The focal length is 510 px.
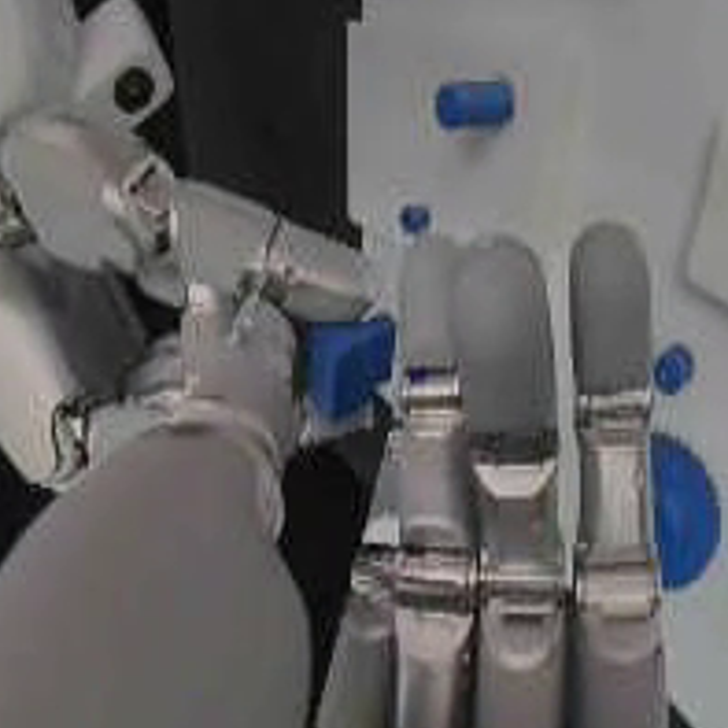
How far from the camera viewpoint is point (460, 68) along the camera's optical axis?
23.2 centimetres

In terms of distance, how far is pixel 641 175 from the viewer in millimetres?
187

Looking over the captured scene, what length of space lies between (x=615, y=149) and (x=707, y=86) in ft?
0.149

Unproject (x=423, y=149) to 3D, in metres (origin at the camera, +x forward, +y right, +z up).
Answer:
(0.269, 0.033, 0.094)

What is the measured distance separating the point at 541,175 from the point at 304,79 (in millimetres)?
224

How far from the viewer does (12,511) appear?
796mm

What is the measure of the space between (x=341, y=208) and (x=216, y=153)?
248 millimetres

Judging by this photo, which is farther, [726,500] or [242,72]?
[242,72]

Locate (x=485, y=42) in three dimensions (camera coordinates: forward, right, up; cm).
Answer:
(21.6, 5.8, 12.0)

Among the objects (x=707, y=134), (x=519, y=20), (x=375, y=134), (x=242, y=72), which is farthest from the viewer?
(x=242, y=72)

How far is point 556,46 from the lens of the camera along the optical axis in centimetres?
20.2

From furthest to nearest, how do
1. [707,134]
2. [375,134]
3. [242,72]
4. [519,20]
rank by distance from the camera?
1. [242,72]
2. [375,134]
3. [519,20]
4. [707,134]

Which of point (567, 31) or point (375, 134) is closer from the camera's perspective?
point (567, 31)

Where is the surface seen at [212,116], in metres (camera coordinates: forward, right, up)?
(0.530, -0.164, 0.229)

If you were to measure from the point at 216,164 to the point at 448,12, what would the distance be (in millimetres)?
388

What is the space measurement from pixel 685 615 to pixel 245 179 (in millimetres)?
484

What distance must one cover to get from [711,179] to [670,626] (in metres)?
0.174

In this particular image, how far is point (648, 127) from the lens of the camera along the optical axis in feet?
0.586

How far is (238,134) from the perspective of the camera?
491mm

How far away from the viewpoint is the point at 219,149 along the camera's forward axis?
1.778ft

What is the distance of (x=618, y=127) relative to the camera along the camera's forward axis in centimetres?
18.9

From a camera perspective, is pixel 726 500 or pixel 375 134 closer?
pixel 726 500

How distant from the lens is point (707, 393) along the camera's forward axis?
0.183 m
